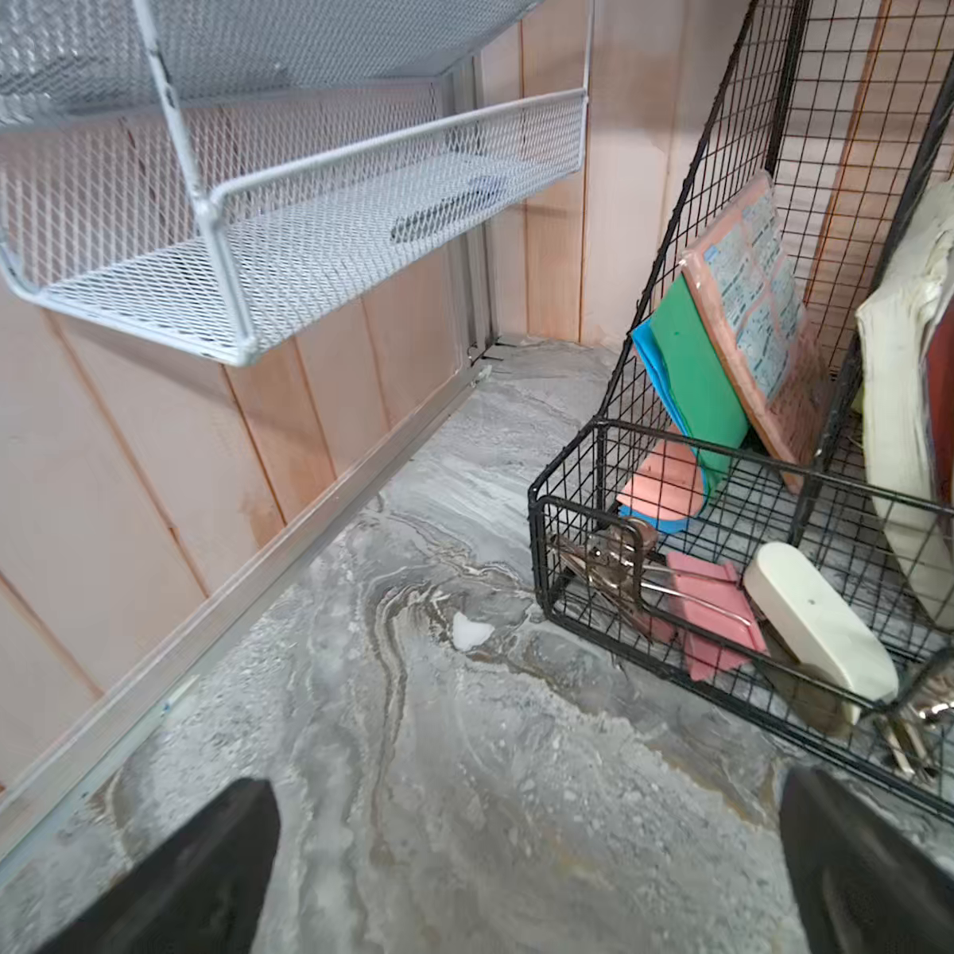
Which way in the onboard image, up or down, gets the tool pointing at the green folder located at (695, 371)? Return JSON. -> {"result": "up"}
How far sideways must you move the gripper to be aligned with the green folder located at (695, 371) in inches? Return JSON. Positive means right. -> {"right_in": 3.2}
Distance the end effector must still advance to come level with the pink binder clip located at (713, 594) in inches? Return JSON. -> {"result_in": 4.8}
